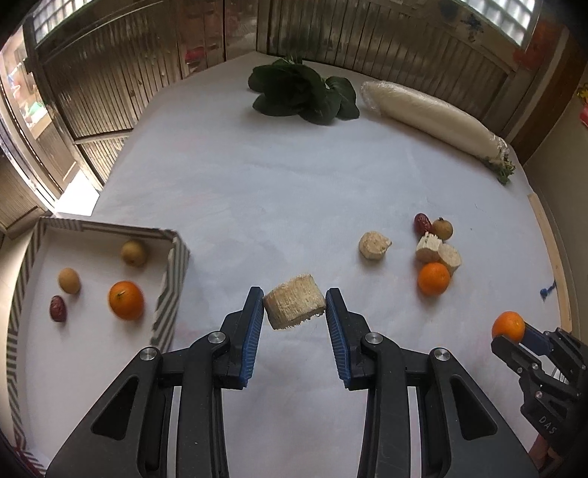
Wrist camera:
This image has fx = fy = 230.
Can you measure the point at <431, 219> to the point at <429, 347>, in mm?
The distance of the point at <431, 219> from the point at <429, 347> is about 144 millimeters.

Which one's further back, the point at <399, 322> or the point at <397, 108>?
Of the point at <399, 322> and the point at <397, 108>, the one farther from the camera is the point at <397, 108>.

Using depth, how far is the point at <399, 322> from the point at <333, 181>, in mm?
The point at <333, 181> lies at a distance from the point at <399, 322> of about 158 millimeters.

